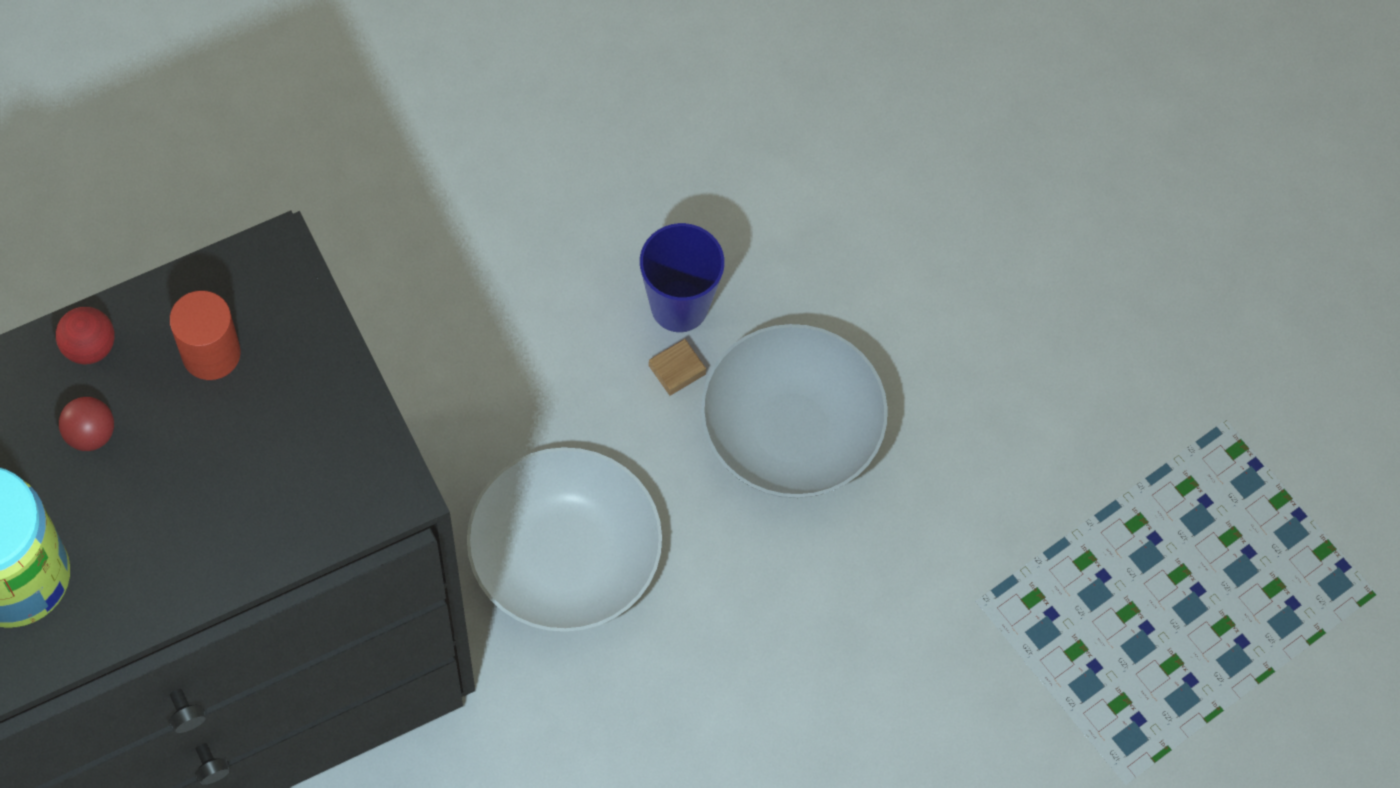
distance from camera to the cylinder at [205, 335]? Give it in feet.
Approximately 7.1 ft.
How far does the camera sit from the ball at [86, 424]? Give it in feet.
Somewhere near 7.1 ft.
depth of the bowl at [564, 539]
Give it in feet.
The bowl at [564, 539] sits about 8.7 ft away.
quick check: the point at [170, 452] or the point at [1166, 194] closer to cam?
I'd say the point at [170, 452].
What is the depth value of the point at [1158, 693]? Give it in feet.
Maybe 8.6 ft.
